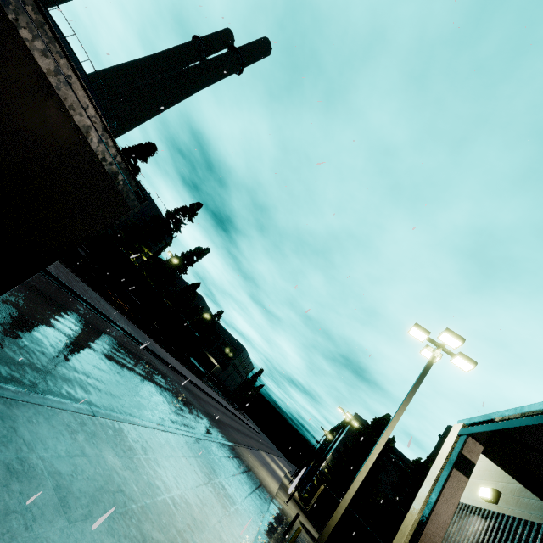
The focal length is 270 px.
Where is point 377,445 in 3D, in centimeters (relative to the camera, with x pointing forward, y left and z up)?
(907, -353, -582)

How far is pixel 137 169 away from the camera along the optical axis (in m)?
34.8

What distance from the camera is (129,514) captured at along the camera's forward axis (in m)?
5.36

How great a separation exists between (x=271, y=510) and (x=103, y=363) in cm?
1503

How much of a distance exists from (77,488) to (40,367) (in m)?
4.11

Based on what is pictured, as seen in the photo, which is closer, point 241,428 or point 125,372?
point 125,372

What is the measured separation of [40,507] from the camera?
3.86 m

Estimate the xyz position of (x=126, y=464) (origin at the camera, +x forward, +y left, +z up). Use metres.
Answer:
(6.70, 3.57, -4.77)

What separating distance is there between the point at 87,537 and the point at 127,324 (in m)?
25.6

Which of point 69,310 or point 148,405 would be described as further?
point 69,310

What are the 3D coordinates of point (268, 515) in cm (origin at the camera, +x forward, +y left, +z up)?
(1627, 18, -1461)

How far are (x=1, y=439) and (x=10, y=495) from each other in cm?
95

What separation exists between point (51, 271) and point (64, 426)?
45.3 feet

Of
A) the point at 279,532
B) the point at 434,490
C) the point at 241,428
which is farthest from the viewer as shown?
the point at 241,428

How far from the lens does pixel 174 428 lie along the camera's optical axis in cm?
1355

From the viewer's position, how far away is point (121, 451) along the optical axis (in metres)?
6.97

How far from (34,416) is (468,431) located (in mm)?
7795

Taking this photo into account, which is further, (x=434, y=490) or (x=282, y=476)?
(x=282, y=476)

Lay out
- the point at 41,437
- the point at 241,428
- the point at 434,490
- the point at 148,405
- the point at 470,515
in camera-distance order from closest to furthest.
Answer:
the point at 434,490 → the point at 41,437 → the point at 470,515 → the point at 148,405 → the point at 241,428

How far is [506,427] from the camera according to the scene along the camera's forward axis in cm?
357

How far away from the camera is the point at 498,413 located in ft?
26.1

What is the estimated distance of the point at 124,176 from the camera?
9.73 feet

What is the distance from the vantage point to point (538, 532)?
15.6ft
